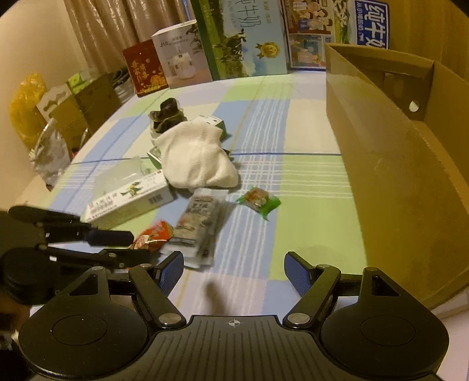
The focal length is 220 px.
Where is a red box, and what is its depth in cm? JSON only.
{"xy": [144, 67], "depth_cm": 50.8}
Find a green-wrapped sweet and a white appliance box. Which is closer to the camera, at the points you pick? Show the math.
Green-wrapped sweet: pixel (259, 201), depth ≈ 22.3 cm
White appliance box: pixel (182, 56), depth ≈ 47.1 cm
Comparison: 22.3 < 47.1
Answer: green-wrapped sweet
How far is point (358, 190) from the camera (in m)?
0.196
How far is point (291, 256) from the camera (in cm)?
11.9
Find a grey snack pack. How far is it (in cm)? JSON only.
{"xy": [201, 226], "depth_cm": 20.4}
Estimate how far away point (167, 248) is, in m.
0.200
